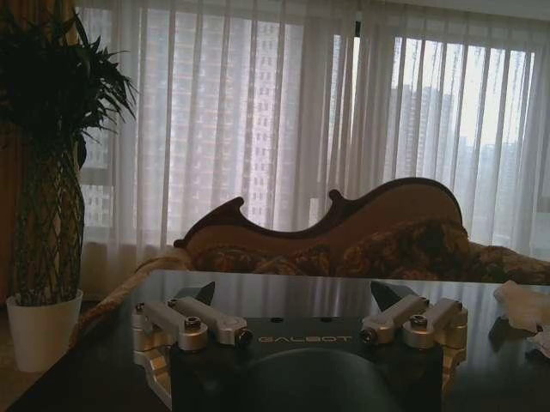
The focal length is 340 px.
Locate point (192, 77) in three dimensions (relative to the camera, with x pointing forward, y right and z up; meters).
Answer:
(2.401, -0.596, 0.943)

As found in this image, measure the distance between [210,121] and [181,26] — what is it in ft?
2.26

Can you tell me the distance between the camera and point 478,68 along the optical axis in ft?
8.60

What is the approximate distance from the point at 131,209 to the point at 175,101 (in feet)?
2.74

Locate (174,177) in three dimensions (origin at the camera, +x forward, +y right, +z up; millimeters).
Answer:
(2442, -728, 237)

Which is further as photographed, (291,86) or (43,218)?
(291,86)

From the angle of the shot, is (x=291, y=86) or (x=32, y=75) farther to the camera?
(x=291, y=86)

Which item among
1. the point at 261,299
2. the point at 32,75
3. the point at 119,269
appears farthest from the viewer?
the point at 119,269

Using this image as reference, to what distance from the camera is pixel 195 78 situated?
2400mm

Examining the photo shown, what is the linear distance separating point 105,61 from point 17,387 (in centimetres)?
158.7

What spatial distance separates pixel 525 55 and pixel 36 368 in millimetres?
3855

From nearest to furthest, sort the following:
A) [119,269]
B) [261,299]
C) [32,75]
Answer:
[261,299]
[32,75]
[119,269]

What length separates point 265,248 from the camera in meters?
1.82

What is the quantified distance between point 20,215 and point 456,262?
216.3cm

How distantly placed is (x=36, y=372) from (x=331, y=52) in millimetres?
2640

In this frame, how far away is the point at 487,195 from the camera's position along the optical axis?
2.69 metres

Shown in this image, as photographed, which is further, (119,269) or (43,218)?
(119,269)

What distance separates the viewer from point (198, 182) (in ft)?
8.08

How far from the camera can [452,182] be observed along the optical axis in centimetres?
266.9

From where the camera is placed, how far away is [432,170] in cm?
265.5

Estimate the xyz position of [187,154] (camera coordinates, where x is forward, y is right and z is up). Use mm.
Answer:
(2439, -634, 404)

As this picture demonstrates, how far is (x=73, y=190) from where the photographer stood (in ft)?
5.54

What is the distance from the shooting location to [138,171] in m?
2.42
